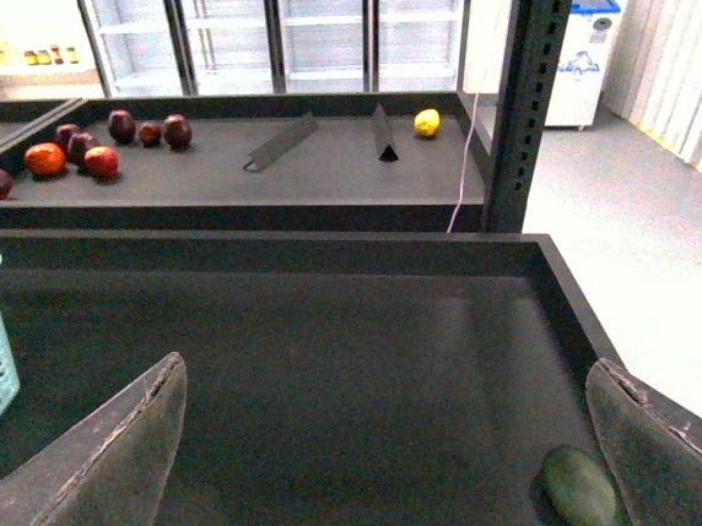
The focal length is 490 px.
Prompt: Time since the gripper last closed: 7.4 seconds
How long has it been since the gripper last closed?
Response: 7.4 seconds

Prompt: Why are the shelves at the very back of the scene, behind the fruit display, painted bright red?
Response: They aren't red; they're white.

Prompt: Farther one, the point at (441, 329) or the green oval fruit at (586, 495)?
Response: The point at (441, 329) is further.

Prompt: Which object, the point at (136, 136) or the point at (410, 299), has more distance to the camera?
Response: I think the point at (136, 136).

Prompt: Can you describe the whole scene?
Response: A wide, mostly empty black display bin fills the foreground, with a dark green oval fruit near its right corner and a gripper's jaws at the lower edges. Behind it, a grey shelf holds a cluster of red and dark red fruits on the left and a single yellow one on the right. Farther back are empty white shelves and a pale floor, as in a shop.

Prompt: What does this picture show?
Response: It shows a gripper's view of a nearly empty black display bin and a shelf with a few fruits, in what looks like a shop.

